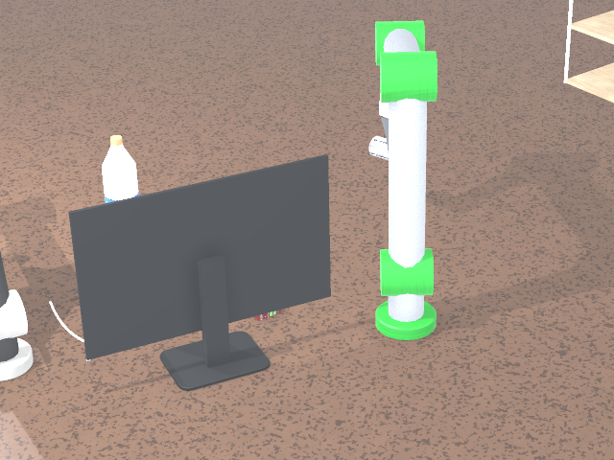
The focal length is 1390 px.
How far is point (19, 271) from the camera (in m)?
3.560
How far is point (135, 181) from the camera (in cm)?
356.7
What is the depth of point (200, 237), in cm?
300.9
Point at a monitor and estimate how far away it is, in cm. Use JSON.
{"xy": [202, 266], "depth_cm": 301.4}
